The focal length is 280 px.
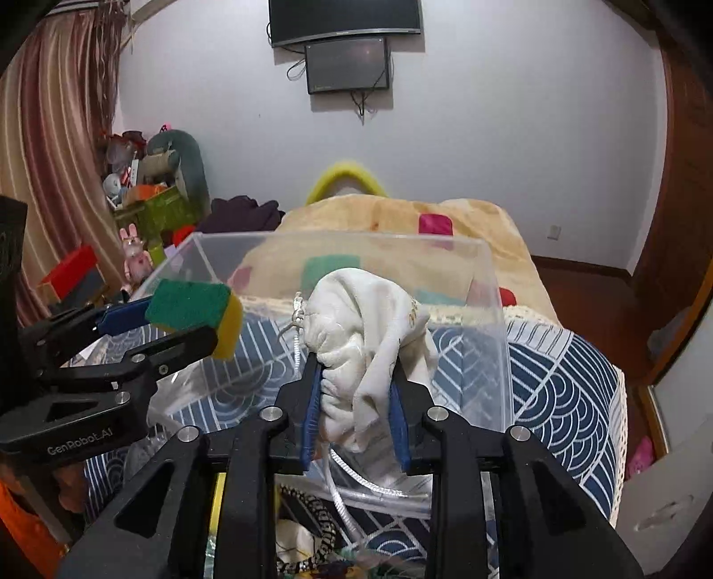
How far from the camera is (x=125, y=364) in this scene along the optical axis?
8.7 centimetres

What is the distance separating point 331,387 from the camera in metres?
0.098

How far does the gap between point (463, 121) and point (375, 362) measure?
4.740ft

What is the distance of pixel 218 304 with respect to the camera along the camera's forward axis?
0.474 feet

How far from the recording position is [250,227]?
0.739 m

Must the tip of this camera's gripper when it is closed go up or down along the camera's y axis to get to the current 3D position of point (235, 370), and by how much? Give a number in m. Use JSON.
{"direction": "down", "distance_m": 0.023}

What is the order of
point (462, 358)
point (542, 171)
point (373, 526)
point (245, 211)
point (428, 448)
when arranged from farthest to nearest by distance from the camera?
1. point (542, 171)
2. point (245, 211)
3. point (462, 358)
4. point (373, 526)
5. point (428, 448)

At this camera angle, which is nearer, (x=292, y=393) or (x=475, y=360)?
(x=292, y=393)

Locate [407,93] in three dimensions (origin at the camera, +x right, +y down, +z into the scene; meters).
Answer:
(0.287, -0.986, 1.050)

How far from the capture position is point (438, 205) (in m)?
0.667

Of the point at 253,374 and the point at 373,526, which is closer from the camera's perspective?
the point at 373,526

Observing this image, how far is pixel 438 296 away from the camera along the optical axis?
8.12 inches

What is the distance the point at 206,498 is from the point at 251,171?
167.4 centimetres

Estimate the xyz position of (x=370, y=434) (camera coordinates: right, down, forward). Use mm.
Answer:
(8, 53, 96)

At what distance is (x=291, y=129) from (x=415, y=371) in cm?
150.7

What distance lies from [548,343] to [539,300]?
0.404 metres

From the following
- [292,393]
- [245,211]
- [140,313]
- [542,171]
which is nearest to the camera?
[292,393]

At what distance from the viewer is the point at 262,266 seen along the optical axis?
0.763 ft

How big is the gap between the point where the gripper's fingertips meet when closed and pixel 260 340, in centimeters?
12.0

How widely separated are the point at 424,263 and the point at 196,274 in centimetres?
20.6

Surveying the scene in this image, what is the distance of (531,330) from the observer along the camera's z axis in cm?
18.1

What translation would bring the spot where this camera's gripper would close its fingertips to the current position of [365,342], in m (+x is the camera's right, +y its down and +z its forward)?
(0.005, -0.019, -0.024)

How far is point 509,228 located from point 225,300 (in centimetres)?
70.8

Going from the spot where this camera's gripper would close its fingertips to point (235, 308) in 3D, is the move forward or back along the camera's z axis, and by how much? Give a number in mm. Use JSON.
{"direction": "forward", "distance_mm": 24}

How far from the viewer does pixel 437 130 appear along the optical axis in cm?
114.2

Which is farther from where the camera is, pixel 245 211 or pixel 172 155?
pixel 172 155

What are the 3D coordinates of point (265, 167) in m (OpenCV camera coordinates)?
(-0.473, -0.739, 1.407)
